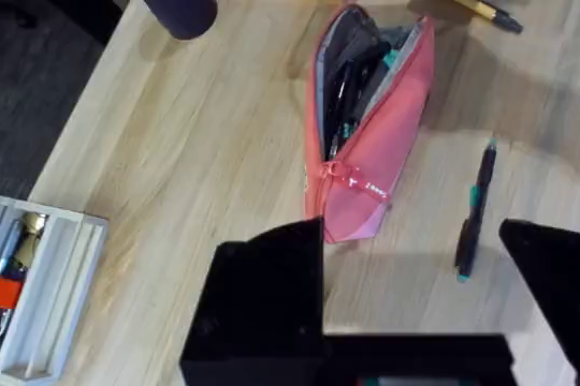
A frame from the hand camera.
### What size is the pink bag at (352, 176) along its longest edge? Answer in mm.
222

### From where the camera stands, is the pink bag at (352, 176) or the yellow pen at (501, 17) closer?
pink bag

